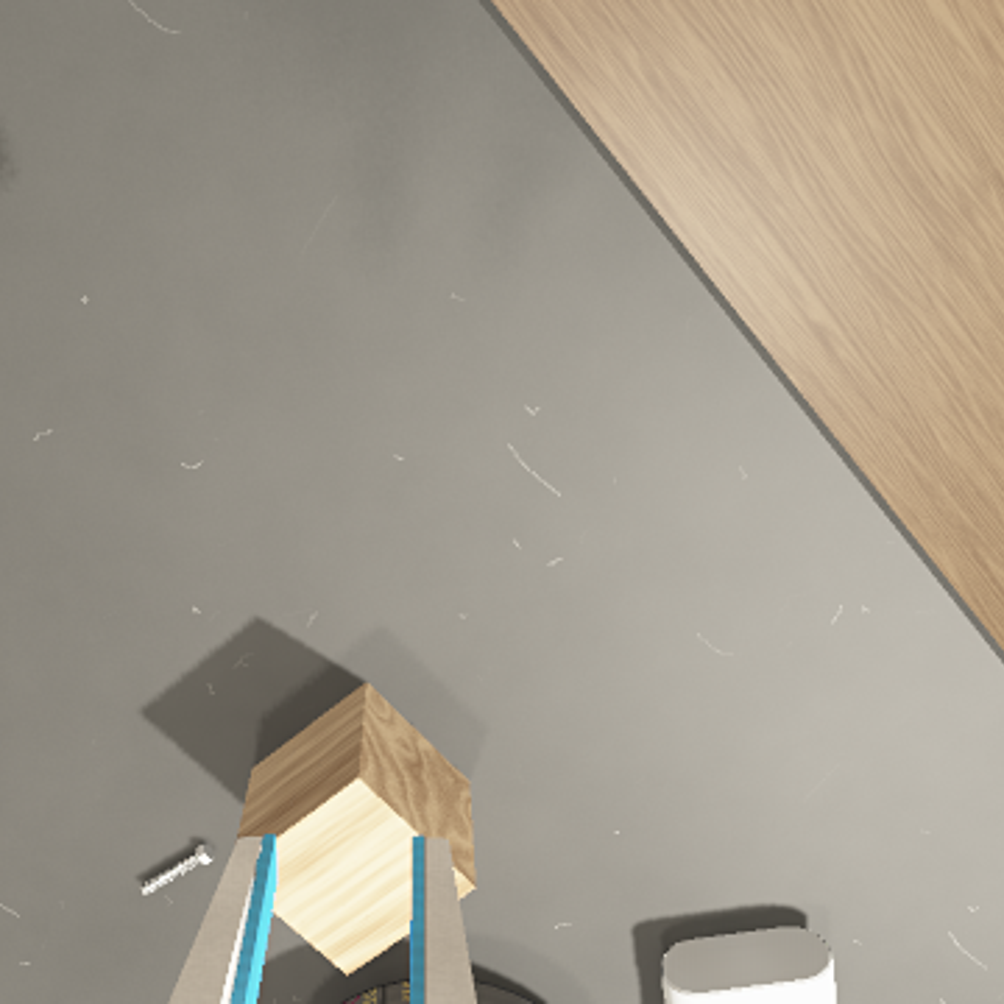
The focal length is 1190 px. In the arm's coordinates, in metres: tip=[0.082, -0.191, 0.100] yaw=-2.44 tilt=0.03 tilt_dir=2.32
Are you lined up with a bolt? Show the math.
Bolt: pixel (179, 868)
Going straight down, the gripper lands at: (377, 499)
Offset right in the image ~ -0.052 m
Offset up in the image ~ -0.100 m
Image right, in the arm's axes = (cos(yaw), sin(yaw)) = (cos(-2.44), sin(-2.44)) = (-0.764, -0.645)
Image up, in the arm's axes = (-sin(yaw), cos(yaw)) = (0.645, -0.764)
Move = offset right * image right + offset up * image up = -0.052 * (-0.764, -0.645) + (-0.100) * (0.645, -0.764) = (-0.025, 0.110) m
New position = tip + move = (0.082, -0.191) + (-0.025, 0.110) = (0.057, -0.081) m
Length of the move = sqrt((-0.025)**2 + 0.110**2) = 0.113 m
Lined up (within 0.02 m)? 0.113 >= 0.02, so no
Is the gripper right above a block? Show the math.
Block: pixel (355, 824)
Going straight down, the gripper lands at: (377, 499)
Offset right in the image ~ -0.004 m
Offset up in the image ~ -0.059 m
Image right, in the arm's axes = (cos(yaw), sin(yaw)) = (cos(-2.44), sin(-2.44)) = (-0.764, -0.645)
Image up, in the arm's axes = (-sin(yaw), cos(yaw)) = (0.645, -0.764)
Move = offset right * image right + offset up * image up = -0.004 * (-0.764, -0.645) + (-0.059) * (0.645, -0.764) = (-0.035, 0.048) m
New position = tip + move = (0.082, -0.191) + (-0.035, 0.048) = (0.047, -0.143) m
Length of the move = sqrt((-0.035)**2 + 0.048**2) = 0.059 m
Lined up (within 0.02 m)? 0.059 >= 0.02, so no
